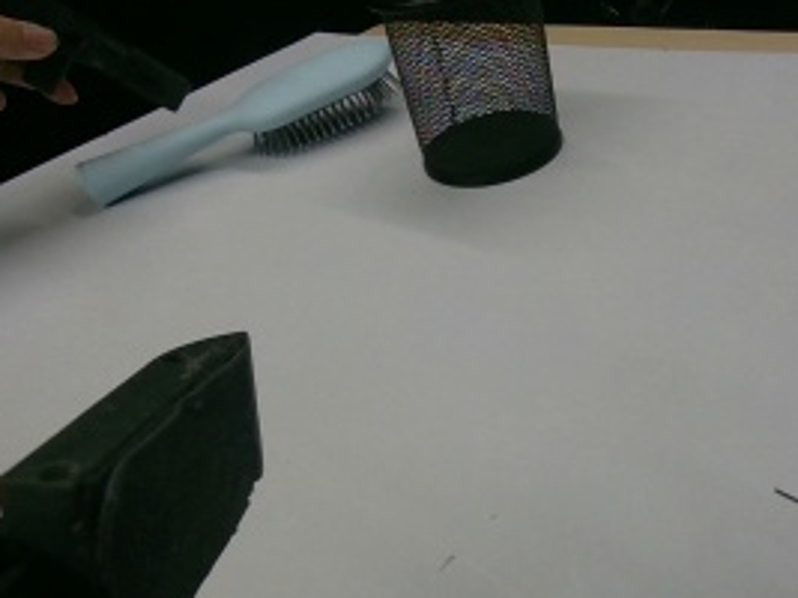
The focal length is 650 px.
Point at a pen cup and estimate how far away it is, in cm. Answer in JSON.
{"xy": [458, 7], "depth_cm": 29.5}
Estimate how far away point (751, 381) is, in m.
0.217
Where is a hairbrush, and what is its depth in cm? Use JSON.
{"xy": [318, 100], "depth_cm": 42.4}
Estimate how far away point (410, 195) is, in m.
0.364
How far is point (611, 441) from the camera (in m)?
0.211
